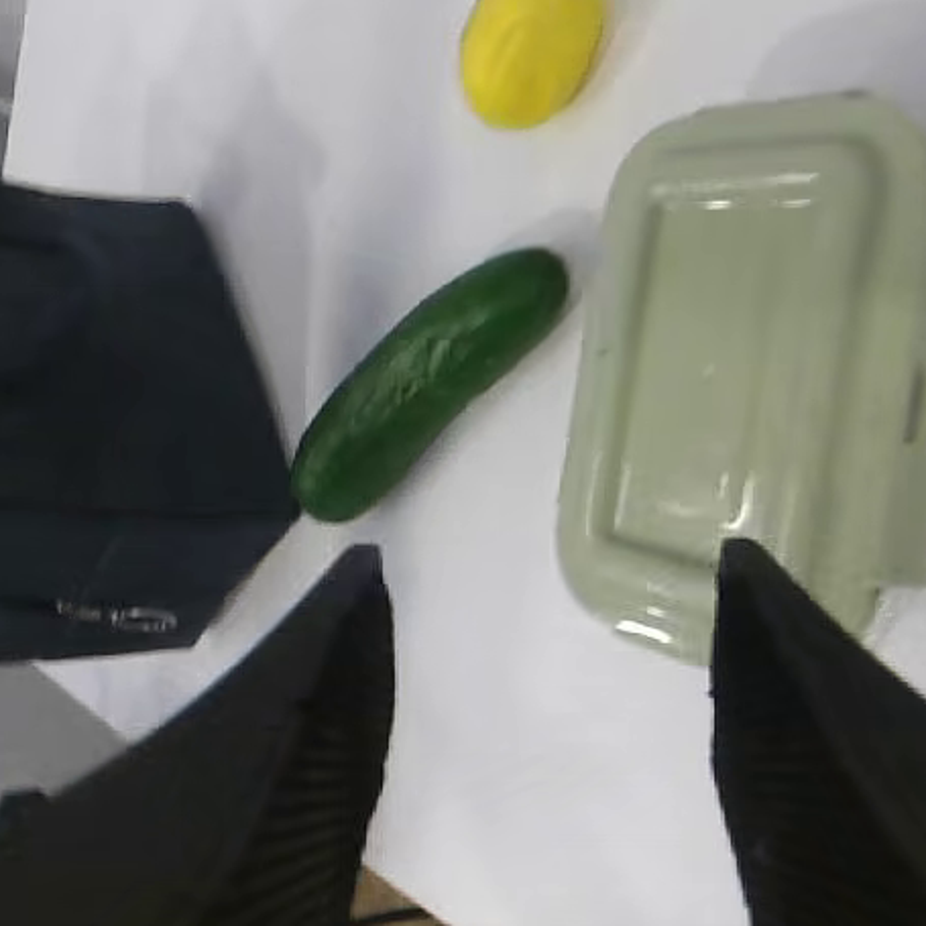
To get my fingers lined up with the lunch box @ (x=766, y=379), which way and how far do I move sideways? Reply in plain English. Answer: Relative to the jaws, the side-to-side position of the lunch box @ (x=766, y=379) is 5.5 cm right.
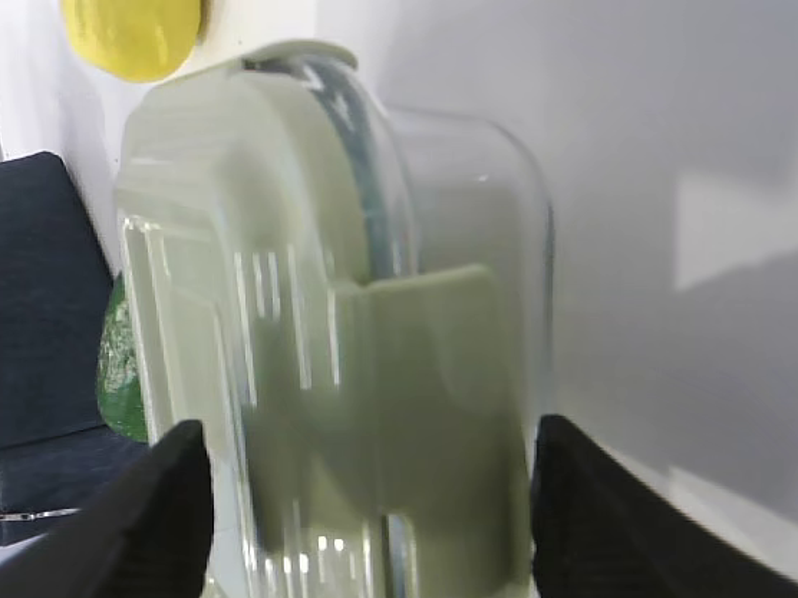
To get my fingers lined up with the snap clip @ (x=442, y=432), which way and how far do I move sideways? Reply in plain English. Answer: Relative to the jaws, the side-to-side position of the snap clip @ (x=442, y=432) is 1.0 cm right.
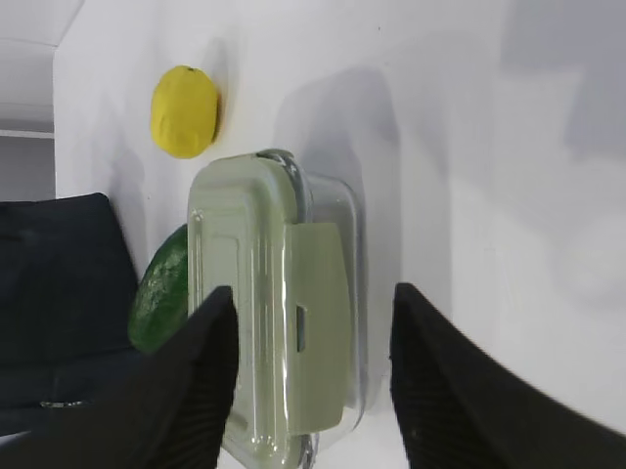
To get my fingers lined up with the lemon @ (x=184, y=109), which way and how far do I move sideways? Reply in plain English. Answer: Relative to the jaws, the side-to-side position of the lemon @ (x=184, y=109) is 8.2 cm left.
